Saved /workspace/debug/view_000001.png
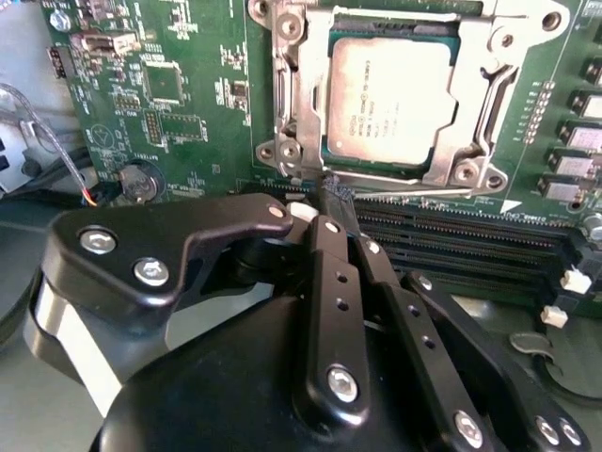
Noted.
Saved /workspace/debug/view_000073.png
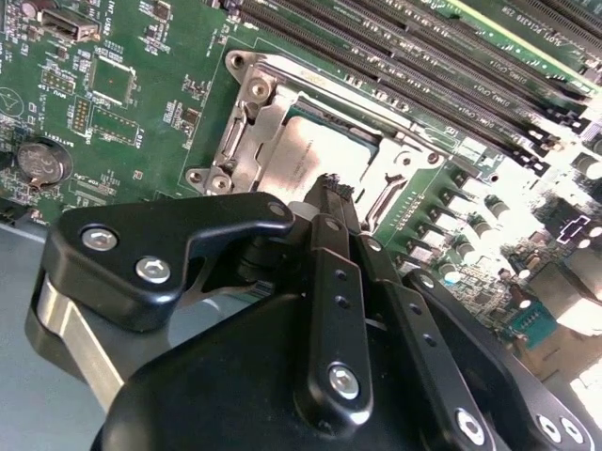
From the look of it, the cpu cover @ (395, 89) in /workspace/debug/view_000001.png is one hundred twenty-eight millimetres from the camera.
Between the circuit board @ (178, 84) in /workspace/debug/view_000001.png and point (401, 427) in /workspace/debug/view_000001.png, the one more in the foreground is point (401, 427) in /workspace/debug/view_000001.png.
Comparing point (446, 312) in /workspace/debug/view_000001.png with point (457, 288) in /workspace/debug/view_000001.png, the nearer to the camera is point (446, 312) in /workspace/debug/view_000001.png.
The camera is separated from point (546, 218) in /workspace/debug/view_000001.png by one hundred forty-nine millimetres.
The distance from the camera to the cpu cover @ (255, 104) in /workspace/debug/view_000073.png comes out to one hundred fifty-five millimetres.
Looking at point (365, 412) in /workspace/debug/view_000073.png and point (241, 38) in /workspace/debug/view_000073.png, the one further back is point (241, 38) in /workspace/debug/view_000073.png.
